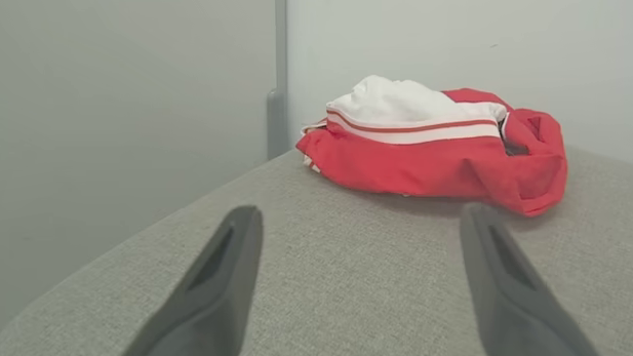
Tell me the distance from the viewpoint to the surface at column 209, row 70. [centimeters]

85.1 centimeters

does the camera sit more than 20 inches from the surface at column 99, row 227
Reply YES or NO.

YES

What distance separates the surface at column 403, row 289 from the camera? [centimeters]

30.6 centimeters

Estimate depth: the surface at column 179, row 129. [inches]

33.2 inches

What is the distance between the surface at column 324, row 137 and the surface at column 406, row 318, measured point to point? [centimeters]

19.6 centimeters

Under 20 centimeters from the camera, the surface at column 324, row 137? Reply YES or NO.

NO

